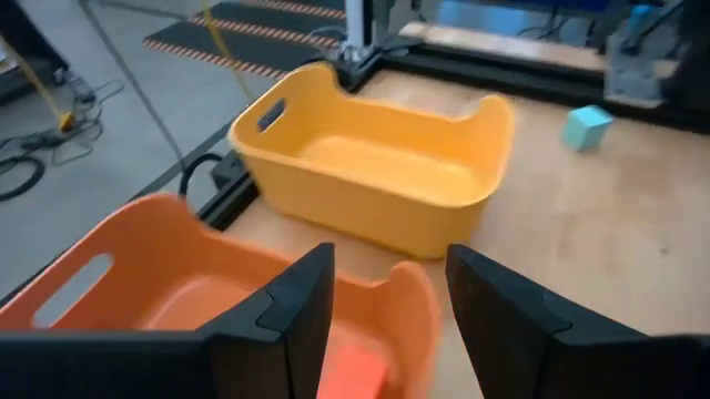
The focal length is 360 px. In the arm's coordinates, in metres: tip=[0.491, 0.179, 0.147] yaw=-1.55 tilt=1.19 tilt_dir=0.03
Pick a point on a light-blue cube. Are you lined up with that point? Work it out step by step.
Light-blue cube: pixel (590, 120)
Where the gripper would land if lowered straight down: below the picture
Error right in the picture ≈ 0.219 m
Error up in the picture ≈ 0.251 m
Picture right, in the arm's axes = (cos(yaw), sin(yaw)) = (cos(-1.55), sin(-1.55)) = (0.021, -1.000)
Picture up, in the arm's axes = (-sin(yaw), cos(yaw)) = (1.000, 0.021)
Move = error right × picture right + error up × picture up = 0.219 × (0.021, -1.000) + 0.251 × (1.000, 0.021) = (0.256, -0.214) m
Goal = tip + move = (0.491, 0.179) + (0.256, -0.214) = (0.747, -0.035) m
Length of the move = √(0.256² + (-0.214)²) = 0.334 m
Lined up (within 0.02 m)? 0.334 ≥ 0.02, so no
